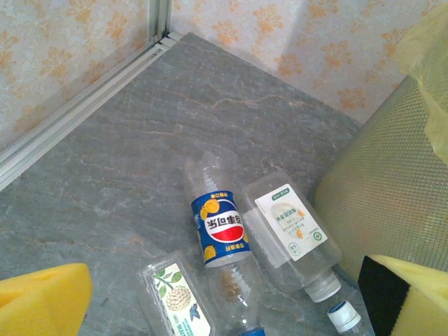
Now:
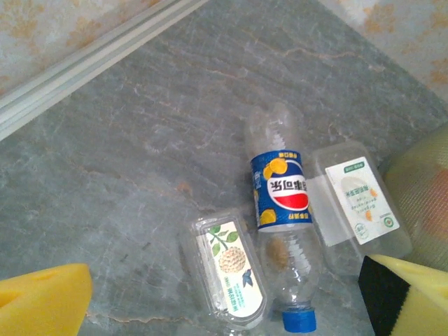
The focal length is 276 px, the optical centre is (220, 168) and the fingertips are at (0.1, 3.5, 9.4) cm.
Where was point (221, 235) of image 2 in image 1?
[166, 278]
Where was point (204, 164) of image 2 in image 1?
[152, 215]
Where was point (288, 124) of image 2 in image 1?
[220, 167]
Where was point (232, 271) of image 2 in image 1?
[179, 308]
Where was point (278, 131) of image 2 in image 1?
[209, 175]
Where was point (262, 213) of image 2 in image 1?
[204, 250]
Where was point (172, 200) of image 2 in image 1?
[125, 254]
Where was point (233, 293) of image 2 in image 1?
[182, 328]
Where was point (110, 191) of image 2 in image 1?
[65, 257]
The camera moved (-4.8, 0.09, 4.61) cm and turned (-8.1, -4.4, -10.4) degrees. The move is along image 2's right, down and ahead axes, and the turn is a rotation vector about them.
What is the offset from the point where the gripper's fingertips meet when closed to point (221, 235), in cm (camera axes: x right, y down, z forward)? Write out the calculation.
Same point in image 1: (166, 278)
Lens distortion: small
Without the rotation = (166, 278) rotated by (8.1, 4.4, 10.4) degrees = (175, 225)
Parallax in x = 175 - 221 = -46 px
Pixels from centre = 175 - 220 = -45 px
Depth = (focal length * move right - pixels from centre * move ahead) / parallax = (276 * (-4.8) - (-45) * 4.61) / (-46) = (-1324.8 - (-207.45)) / (-46) = -1117.35 / (-46) = 24.3 cm
Right of the camera = (x - centre x) * depth / focal length = (221 - 220) * 24.3 / 276 = 0.1 cm
Down from the camera = (y - centre y) * depth / focal length = (235 - 168) * 24.3 / 276 = 5.9 cm
From the fingertips = (right, down, depth) - fingertips = (0.1, 5.9, 24.3) - (0.1, 3.5, 9.4) = (0.0, 2.4, 14.9) cm
Between the fingers? no
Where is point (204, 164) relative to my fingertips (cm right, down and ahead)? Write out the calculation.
Same point in image 1: (152, 215)
Lens distortion: small
Without the rotation = (152, 215) rotated by (8.1, 4.4, 10.4) degrees = (171, 165)
Parallax in x = 171 - 204 = -33 px
Pixels from centre = 171 - 220 = -49 px
Depth = (focal length * move right - pixels from centre * move ahead) / parallax = (276 * (-4.8) - (-49) * 4.61) / (-33) = (-1324.8 - (-225.89)) / (-33) = -1098.91 / (-33) = 33.3 cm
Right of the camera = (x - centre x) * depth / focal length = (204 - 220) * 33.3 / 276 = -1.9 cm
Down from the camera = (y - centre y) * depth / focal length = (164 - 168) * 33.3 / 276 = -0.5 cm
From the fingertips = (right, down, depth) - fingertips = (-1.9, -0.5, 33.3) - (0.1, 3.5, 9.4) = (-2.0, -4.0, 23.9) cm
Between the fingers? no
